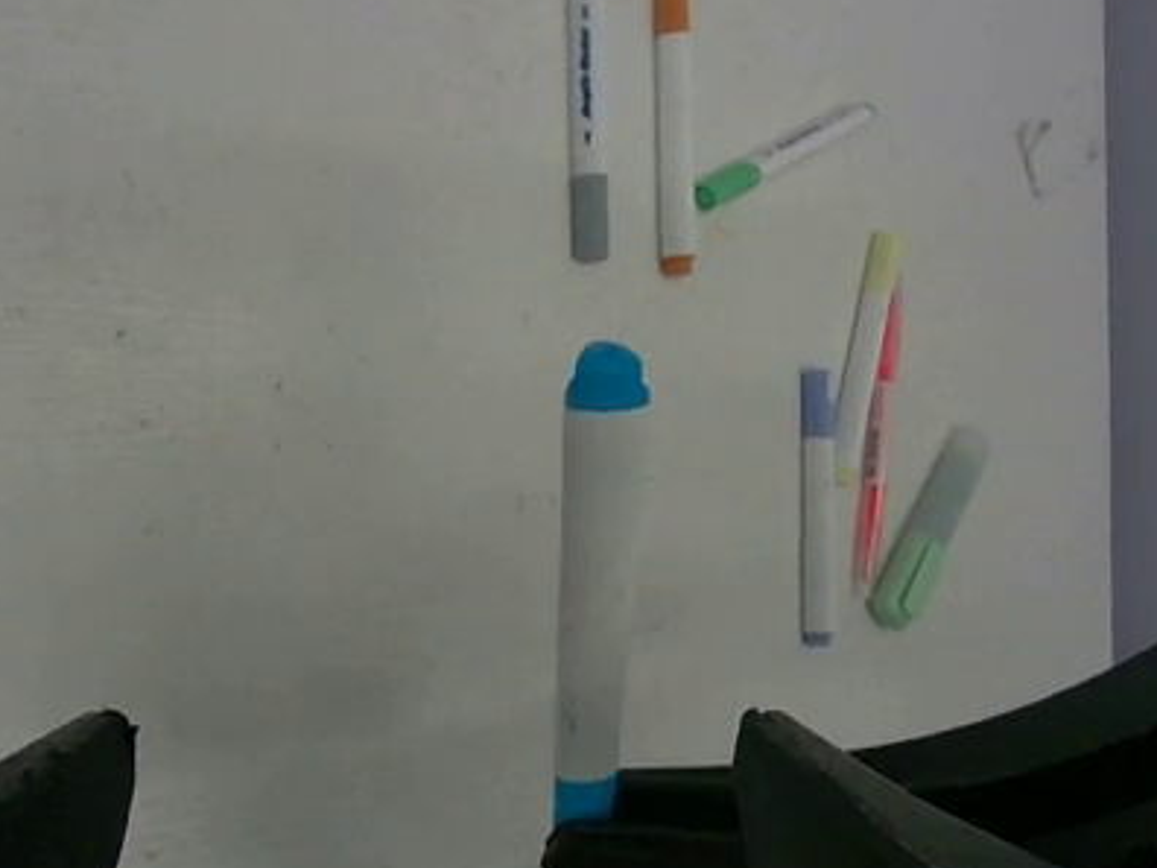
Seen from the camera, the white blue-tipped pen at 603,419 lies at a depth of 177 mm.
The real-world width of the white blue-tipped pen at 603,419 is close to 12 mm.
